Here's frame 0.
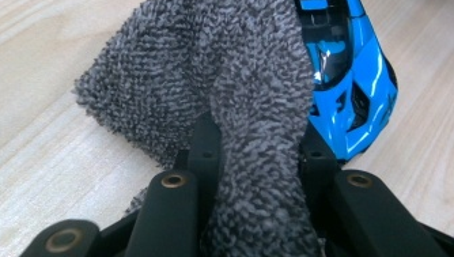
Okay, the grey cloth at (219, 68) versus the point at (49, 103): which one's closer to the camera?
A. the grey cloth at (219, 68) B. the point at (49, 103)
A

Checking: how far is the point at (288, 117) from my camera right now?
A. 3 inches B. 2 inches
A

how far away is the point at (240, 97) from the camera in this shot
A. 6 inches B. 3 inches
B

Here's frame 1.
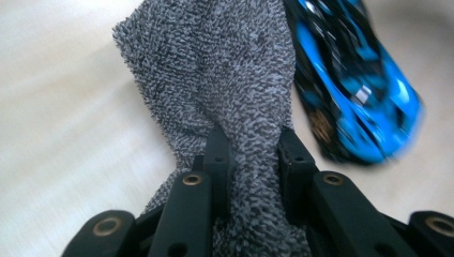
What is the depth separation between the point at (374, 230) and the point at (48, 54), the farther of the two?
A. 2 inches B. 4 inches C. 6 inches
B

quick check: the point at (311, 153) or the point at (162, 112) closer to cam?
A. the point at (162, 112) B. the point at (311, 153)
A

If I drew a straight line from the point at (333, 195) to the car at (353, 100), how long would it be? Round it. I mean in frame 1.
4 inches

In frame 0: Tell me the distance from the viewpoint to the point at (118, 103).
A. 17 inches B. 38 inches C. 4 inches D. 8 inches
C

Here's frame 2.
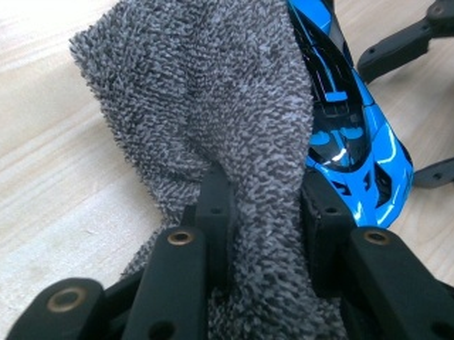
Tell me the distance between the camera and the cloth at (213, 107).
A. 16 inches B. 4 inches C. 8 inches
B

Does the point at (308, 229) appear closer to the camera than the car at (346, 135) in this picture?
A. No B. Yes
B

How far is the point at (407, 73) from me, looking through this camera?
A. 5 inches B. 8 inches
B

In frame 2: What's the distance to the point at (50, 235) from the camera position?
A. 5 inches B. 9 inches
A

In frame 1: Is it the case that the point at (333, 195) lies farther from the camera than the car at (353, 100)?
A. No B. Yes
A

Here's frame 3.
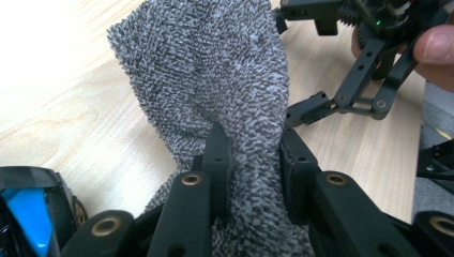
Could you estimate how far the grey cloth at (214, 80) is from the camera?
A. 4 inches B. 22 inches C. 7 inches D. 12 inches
A

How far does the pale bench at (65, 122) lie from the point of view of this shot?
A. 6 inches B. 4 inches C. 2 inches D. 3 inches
A

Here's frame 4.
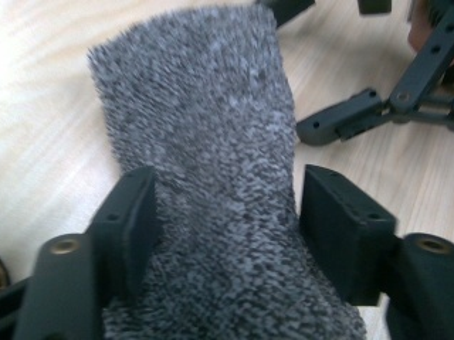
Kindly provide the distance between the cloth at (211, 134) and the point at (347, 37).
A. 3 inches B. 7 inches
B

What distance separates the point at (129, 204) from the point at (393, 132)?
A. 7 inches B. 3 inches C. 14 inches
A

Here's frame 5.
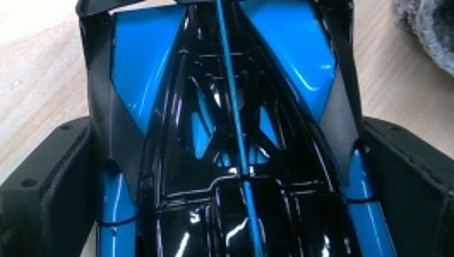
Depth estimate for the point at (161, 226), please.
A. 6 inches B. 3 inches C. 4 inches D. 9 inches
B

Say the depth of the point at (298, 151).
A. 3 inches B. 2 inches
A

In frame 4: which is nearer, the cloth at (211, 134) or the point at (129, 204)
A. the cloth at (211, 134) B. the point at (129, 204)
B

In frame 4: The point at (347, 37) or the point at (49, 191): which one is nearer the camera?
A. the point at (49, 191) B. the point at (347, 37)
A

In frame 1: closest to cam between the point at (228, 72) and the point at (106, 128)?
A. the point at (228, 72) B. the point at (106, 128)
A

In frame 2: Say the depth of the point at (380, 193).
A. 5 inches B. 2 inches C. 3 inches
A

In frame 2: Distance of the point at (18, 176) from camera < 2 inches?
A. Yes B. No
B

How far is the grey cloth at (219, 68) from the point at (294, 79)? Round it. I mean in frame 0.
1 inch

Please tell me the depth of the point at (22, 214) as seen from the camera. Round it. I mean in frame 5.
2 inches

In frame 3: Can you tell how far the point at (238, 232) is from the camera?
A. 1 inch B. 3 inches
B

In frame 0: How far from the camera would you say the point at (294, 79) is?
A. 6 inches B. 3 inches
B

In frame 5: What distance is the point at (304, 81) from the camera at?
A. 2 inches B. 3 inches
B

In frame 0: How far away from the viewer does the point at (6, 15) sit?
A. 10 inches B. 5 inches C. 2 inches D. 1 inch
B

